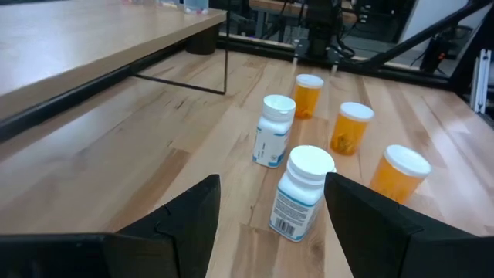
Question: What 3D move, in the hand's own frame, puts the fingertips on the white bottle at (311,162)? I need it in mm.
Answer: right by 42, down by 33, forward by 95

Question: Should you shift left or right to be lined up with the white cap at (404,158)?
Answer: right

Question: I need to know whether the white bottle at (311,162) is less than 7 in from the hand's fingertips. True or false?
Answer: True.

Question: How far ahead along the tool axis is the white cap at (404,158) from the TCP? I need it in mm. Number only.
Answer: 136

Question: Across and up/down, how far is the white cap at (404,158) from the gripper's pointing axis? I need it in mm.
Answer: right by 147, down by 47

